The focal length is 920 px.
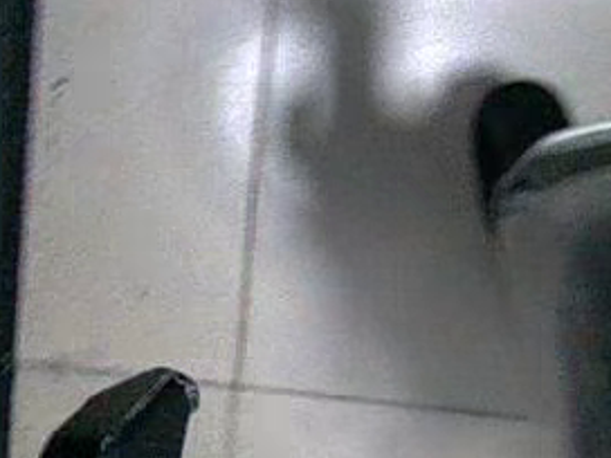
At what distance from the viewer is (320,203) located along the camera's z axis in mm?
598

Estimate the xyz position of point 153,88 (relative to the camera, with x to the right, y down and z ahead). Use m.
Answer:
(-0.093, -0.087, 0.593)

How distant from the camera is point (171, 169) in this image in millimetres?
602

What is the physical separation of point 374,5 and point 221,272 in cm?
19.7

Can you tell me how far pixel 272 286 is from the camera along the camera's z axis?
2.009ft

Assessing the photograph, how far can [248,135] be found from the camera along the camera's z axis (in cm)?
59.3

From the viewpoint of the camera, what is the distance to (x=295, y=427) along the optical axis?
2.074ft

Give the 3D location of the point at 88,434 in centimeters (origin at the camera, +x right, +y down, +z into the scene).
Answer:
(-2.0, 2.0, 8.8)

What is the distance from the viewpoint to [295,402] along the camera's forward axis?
62.8 cm

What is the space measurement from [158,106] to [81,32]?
6.3 cm

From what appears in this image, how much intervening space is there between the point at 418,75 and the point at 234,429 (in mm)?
271

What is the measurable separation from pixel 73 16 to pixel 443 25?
22.8cm

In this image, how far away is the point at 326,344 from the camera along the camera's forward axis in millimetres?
617

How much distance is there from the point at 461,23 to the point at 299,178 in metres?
0.14

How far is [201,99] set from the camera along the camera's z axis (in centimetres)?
59.2

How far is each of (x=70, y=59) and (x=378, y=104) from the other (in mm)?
193

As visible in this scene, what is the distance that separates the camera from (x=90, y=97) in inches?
23.53

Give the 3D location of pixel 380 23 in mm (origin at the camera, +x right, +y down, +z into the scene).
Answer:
(47, -126, 570)
